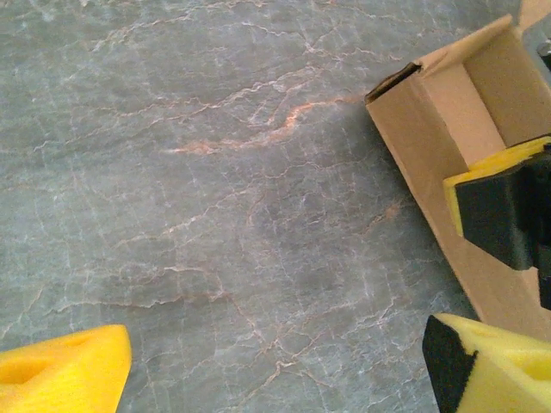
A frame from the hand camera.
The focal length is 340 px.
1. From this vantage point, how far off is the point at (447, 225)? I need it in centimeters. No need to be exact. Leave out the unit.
25
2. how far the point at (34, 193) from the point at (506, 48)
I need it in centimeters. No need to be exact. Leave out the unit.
38
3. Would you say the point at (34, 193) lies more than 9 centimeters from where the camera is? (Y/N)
Y.
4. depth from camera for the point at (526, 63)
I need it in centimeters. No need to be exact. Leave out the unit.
29
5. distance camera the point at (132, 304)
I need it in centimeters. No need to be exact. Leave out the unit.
21
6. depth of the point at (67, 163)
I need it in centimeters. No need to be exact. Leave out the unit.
21
